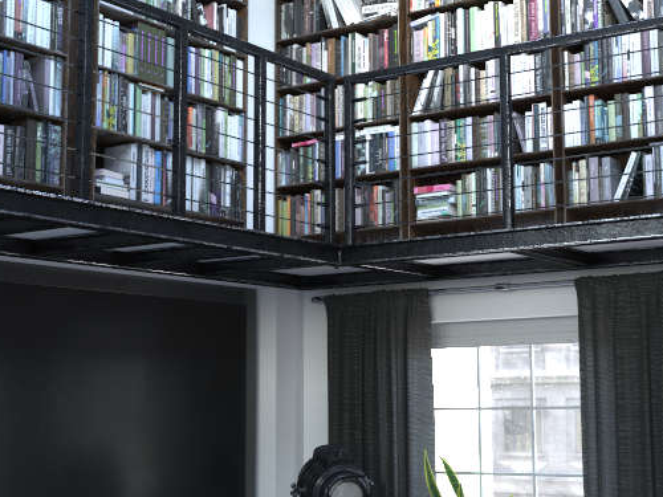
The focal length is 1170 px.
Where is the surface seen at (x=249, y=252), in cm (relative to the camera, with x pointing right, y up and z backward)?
(-35, -2, -511)

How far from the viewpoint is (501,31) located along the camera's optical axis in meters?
5.98

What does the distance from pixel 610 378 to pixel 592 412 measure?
0.20m

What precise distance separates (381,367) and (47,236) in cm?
208

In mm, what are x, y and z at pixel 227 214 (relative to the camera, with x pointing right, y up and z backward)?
(-523, 176, -6010)

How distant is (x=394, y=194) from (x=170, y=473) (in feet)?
6.07

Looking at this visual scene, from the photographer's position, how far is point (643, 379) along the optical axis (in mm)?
5492

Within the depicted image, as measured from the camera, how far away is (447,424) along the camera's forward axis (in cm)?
641

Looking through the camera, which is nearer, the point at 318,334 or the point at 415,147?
the point at 415,147

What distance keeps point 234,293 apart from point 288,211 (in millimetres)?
556

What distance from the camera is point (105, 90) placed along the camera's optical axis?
5.36m

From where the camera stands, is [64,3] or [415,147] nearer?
[64,3]

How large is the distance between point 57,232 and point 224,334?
65.0 inches

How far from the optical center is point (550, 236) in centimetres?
498

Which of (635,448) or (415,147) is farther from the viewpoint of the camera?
(415,147)

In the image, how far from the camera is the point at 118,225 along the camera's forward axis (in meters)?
4.49

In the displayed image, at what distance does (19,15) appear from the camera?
5.01m

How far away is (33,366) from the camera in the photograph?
17.8 feet

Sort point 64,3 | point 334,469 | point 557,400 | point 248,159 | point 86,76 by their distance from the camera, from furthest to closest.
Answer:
point 248,159 → point 557,400 → point 334,469 → point 64,3 → point 86,76

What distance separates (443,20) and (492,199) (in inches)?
40.6

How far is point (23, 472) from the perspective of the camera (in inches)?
210

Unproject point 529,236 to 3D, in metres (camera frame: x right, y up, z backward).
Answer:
(0.86, 0.05, -5.04)

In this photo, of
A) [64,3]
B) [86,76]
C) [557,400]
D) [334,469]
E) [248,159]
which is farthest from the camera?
[248,159]
